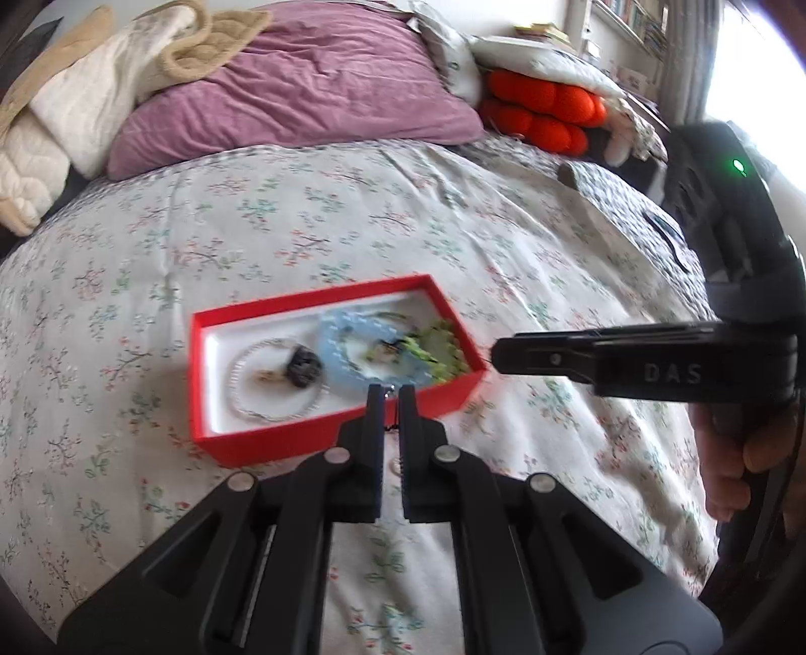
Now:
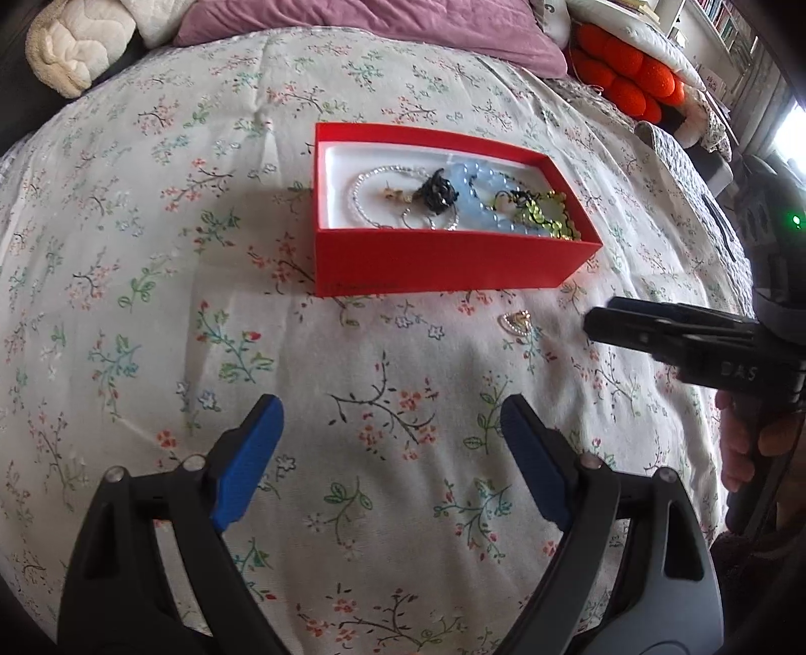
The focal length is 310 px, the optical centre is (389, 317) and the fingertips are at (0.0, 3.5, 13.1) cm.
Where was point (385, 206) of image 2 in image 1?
[260, 388]
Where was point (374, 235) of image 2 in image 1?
[241, 437]
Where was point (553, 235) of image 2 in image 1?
[431, 382]
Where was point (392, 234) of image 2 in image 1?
[255, 434]
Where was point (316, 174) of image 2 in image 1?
[198, 369]
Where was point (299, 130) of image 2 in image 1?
[202, 294]
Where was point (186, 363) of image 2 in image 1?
[141, 525]
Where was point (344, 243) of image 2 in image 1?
[219, 444]
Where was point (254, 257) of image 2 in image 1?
[174, 438]
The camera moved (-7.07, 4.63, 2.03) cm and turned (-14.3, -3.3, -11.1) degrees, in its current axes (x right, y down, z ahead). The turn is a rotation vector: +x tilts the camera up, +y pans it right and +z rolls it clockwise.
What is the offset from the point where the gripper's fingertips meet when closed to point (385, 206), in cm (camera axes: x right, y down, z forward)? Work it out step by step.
Match in image 1: (260, 388)
Lens distortion: too large to triangulate
Depth by eye: about 16.5 cm
Right of the camera: about -0.3 cm
Down from the camera: about -6.2 cm
Offset = (right, down, depth) - fingertips = (-0.3, -6.2, 16.5) - (0.0, 3.5, 13.1) = (-0.3, -9.7, 3.4) cm
Between the fingers? no
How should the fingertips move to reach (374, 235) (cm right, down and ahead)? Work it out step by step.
Match in image 1: (241, 437)
Lens distortion: too large to triangulate
Depth by eye: about 13.2 cm
Right of the camera = (x - centre x) * depth / focal length = (374 - 389) * 13.2 / 310 = -0.6 cm
Down from the camera = (y - centre y) * depth / focal length = (235 - 317) * 13.2 / 310 = -3.5 cm
Offset = (right, down, depth) - fingertips = (-0.6, -3.5, 13.2) - (0.0, 3.5, 13.1) = (-0.6, -7.0, 0.1) cm
Between the fingers? no
